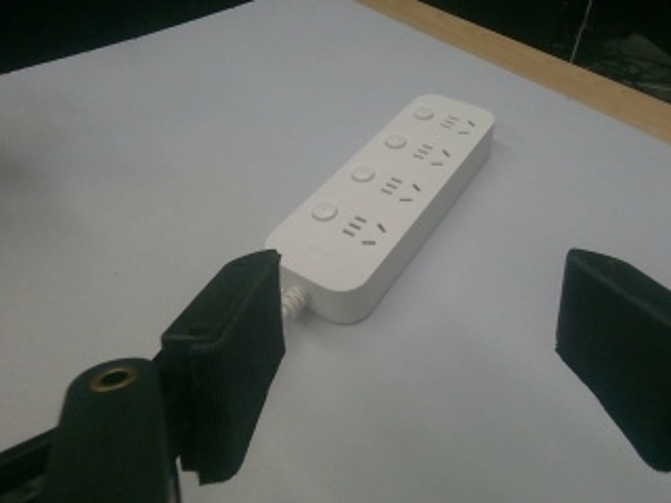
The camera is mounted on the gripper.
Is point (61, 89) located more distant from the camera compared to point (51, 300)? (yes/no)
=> Yes.
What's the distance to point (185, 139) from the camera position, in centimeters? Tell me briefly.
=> Approximately 39.5 cm.
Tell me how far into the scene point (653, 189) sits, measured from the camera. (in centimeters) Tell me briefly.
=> Depth: 32.1 cm.
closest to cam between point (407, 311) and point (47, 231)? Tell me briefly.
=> Looks like point (407, 311).
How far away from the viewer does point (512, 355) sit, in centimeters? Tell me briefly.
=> About 24.1 cm from the camera.
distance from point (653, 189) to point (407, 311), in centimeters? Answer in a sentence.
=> I get 21.8 cm.
